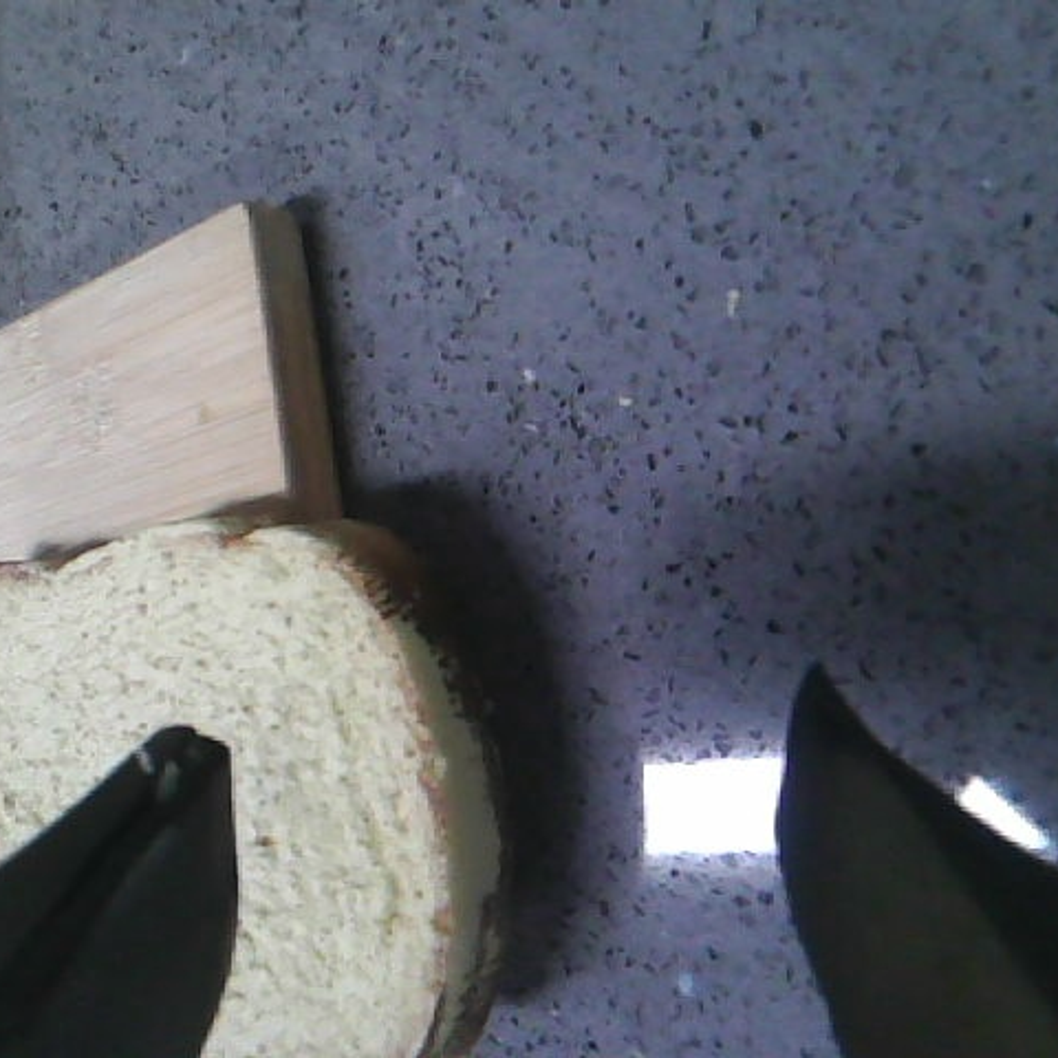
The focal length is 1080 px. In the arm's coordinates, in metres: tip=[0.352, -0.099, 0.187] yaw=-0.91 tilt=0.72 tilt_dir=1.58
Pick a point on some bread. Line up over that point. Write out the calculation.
Bread: pixel (274, 640)
Going straight down, the gripper lands at: (780, 705)
Gap right in the image ≈ -0.084 m
Gap up in the image ≈ 0.012 m
Image right, in the arm's axes = (cos(yaw), sin(yaw)) = (cos(-0.91), sin(-0.91)) = (0.614, -0.790)
Image up, in the arm's axes = (-sin(yaw), cos(yaw)) = (0.790, 0.614)
Move = gap right · image right + gap up · image up = -0.084 · (0.614, -0.790) + 0.012 · (0.790, 0.614) = (-0.042, 0.074) m
Goal = tip + move = (0.352, -0.099) + (-0.042, 0.074) = (0.310, -0.025) m
Distance to move = √((-0.042)² + 0.074²) = 0.085 m
Lined up already (within 0.02 m)? 0.085 ≥ 0.02, so no
